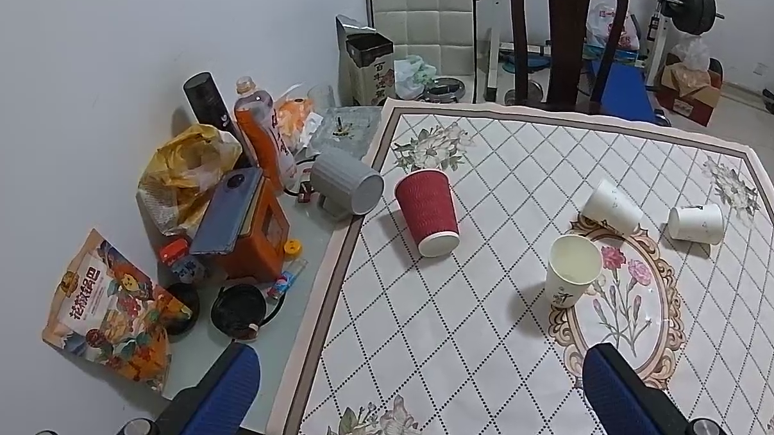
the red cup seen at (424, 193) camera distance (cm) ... 57.1
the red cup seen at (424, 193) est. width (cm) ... 7.4
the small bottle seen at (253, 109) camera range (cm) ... 57.2
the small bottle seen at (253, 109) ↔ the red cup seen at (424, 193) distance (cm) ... 30.7
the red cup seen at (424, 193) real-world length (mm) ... 129
